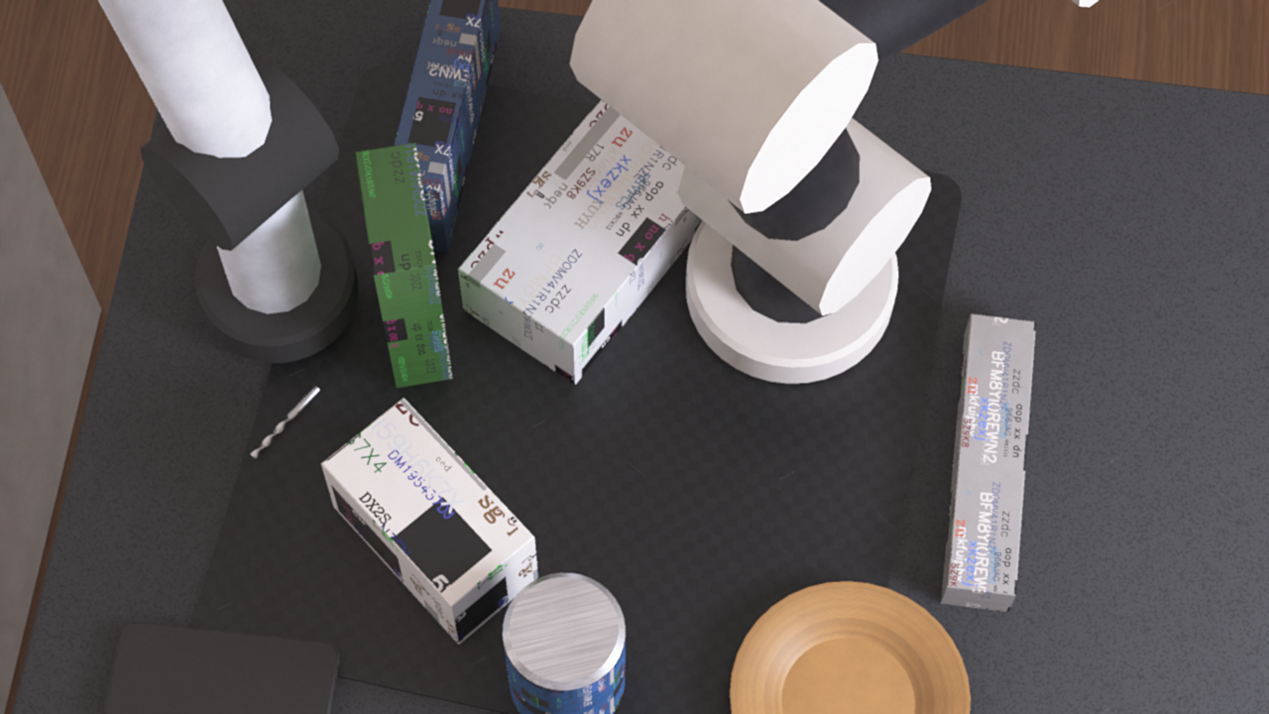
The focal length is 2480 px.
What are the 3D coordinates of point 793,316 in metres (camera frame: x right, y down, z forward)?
(0.106, -0.027, 1.651)

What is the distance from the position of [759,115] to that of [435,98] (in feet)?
1.565

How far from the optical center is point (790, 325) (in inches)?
65.32

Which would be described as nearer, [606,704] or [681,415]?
[606,704]

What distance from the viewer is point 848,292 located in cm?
158.0

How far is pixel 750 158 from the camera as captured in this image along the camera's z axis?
1241 mm

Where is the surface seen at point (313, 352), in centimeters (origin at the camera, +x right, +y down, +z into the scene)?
(-21.7, -0.3, 168.0)

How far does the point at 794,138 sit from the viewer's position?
4.165ft

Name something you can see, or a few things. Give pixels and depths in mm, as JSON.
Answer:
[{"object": "box", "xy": [448, 102], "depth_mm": 1663}]

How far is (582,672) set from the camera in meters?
1.482

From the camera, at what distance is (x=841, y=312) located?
1.663 m

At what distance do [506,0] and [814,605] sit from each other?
1138 millimetres

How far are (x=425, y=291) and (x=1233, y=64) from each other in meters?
1.275

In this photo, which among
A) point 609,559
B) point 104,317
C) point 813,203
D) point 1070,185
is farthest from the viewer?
point 104,317

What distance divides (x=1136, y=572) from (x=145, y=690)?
647 millimetres

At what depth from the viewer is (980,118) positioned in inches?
69.59

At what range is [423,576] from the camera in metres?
1.541

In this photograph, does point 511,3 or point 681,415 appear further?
point 511,3
